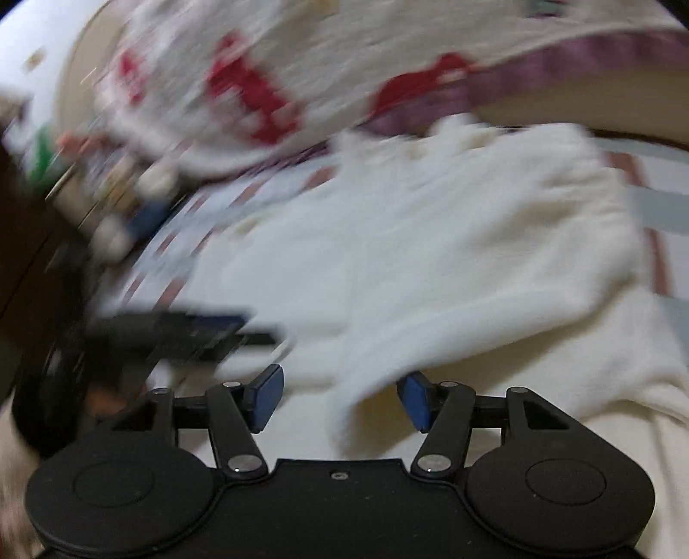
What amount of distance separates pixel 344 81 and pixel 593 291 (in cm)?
43.6

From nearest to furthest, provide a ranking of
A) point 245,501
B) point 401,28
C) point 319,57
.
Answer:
point 245,501, point 401,28, point 319,57

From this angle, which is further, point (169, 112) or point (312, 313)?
point (169, 112)

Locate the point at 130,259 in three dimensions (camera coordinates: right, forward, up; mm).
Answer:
(-622, 825, 126)

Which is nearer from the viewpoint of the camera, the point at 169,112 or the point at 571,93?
the point at 571,93

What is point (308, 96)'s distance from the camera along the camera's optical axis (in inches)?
18.04

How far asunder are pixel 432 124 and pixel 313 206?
0.691 ft

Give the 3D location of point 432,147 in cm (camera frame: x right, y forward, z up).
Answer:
(11.6, 35.3, 18.7)

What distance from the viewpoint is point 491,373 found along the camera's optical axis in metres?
0.164

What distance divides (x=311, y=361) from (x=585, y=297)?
0.198 metres

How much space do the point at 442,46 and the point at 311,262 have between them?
1.043 feet

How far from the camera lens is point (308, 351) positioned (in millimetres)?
252

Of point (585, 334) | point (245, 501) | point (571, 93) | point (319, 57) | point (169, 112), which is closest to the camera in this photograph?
point (245, 501)

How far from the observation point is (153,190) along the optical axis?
29.71 inches

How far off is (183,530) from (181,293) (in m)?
0.512

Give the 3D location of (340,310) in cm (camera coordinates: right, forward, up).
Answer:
(0.2, 26.0, -0.8)

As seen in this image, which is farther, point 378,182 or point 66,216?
point 66,216

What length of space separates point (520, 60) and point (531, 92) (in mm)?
42

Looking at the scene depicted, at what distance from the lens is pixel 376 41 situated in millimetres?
327

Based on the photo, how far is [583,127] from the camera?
10.68 inches

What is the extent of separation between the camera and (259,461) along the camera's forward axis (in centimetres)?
5.9

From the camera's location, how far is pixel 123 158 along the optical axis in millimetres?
751

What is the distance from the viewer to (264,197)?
56.2 cm
